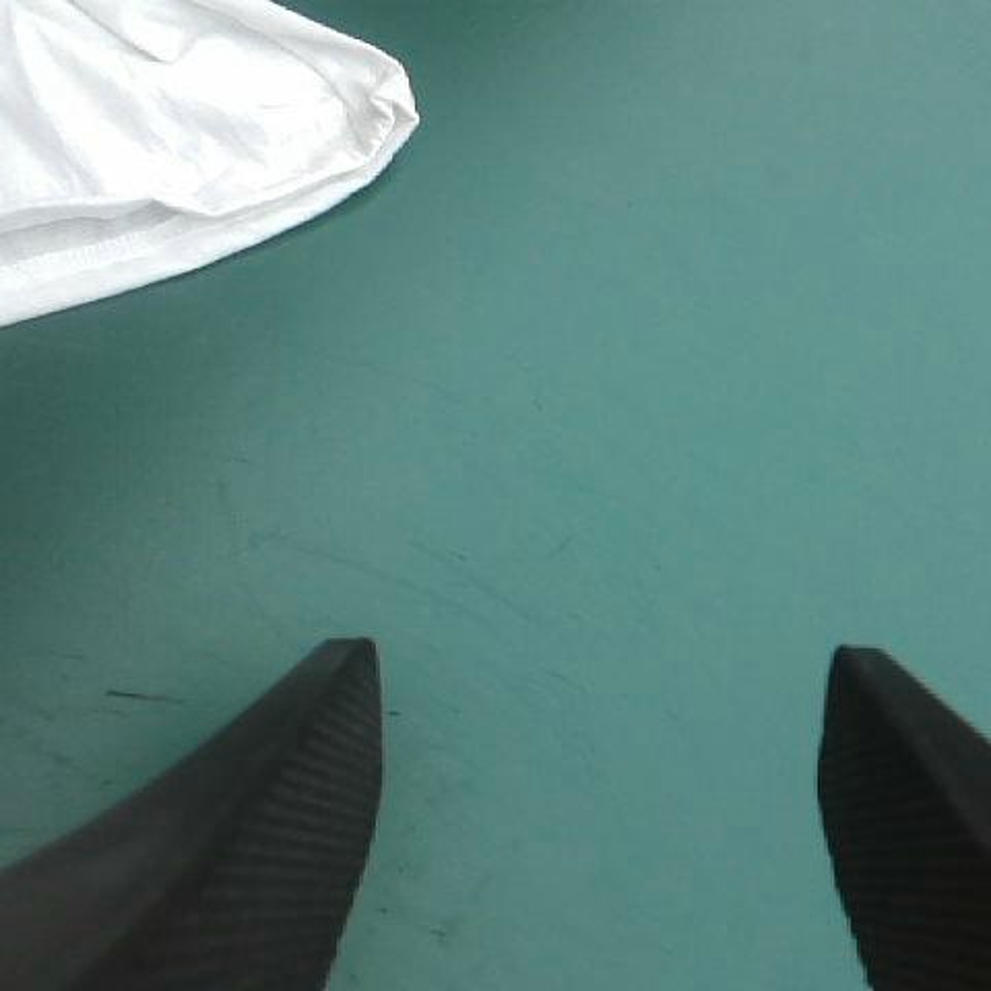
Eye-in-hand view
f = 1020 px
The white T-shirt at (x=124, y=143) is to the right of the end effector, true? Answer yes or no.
No
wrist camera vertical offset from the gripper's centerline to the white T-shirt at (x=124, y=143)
Shift 4.6 cm up to line up.
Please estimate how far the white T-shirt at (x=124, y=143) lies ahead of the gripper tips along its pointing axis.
I'd say 26.3 cm.
